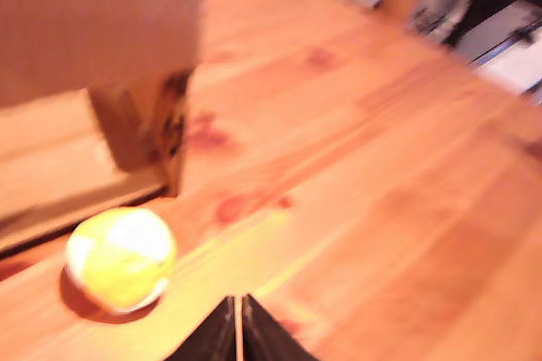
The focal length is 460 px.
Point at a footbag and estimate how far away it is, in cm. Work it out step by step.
Pixel: (122, 259)
Opposite edges: (85, 292), (162, 219)
Apparent span = √((162 - 85)² + (292 - 219)²) = 106 px
True span ≈ 5.3 cm
Depth = focal length × true span / apparent span = 460 × 5.3 / 106 = 23.0 cm
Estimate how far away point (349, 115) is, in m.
0.417
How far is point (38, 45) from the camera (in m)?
0.192
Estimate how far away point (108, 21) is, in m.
0.202
